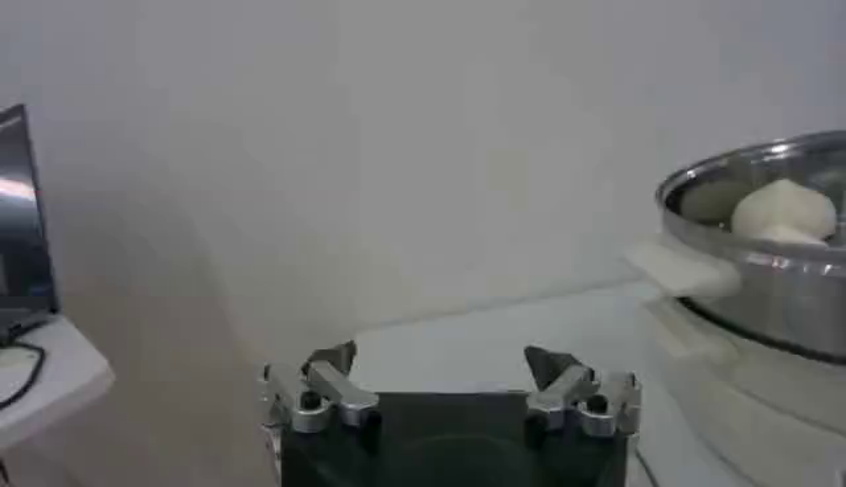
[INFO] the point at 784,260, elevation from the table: 21.1 centimetres.
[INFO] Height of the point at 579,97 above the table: 28.9 centimetres.
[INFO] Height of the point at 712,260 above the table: 19.9 centimetres.
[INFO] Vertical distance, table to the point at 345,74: 40.5 centimetres.
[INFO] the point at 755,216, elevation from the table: 17.1 centimetres.
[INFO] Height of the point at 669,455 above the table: 0.0 centimetres.
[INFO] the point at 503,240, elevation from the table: 10.8 centimetres.
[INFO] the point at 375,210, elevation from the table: 20.2 centimetres.
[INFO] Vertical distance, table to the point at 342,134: 32.7 centimetres.
